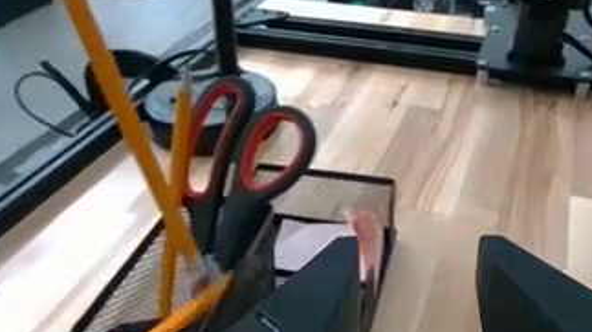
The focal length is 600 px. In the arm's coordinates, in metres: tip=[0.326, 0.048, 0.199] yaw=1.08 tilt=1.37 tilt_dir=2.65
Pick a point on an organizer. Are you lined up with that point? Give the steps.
Organizer: pixel (325, 193)
Spot straight below the gripper: below the image
Gap right in the image ≈ -0.048 m
Gap up in the image ≈ 0.276 m
Image right, in the arm's axes = (cos(yaw), sin(yaw)) = (cos(1.08), sin(1.08)) = (0.471, 0.882)
Image up, in the arm's axes = (-sin(yaw), cos(yaw)) = (-0.882, 0.471)
Move = gap right · image right + gap up · image up = -0.048 · (0.471, 0.882) + 0.276 · (-0.882, 0.471) = (-0.266, 0.088) m
Target = tip + move = (0.326, 0.048) + (-0.266, 0.088) = (0.060, 0.136) m
Length of the move = √((-0.266)² + 0.088²) = 0.280 m
Lined up (within 0.02 m)? 0.280 ≥ 0.02, so no
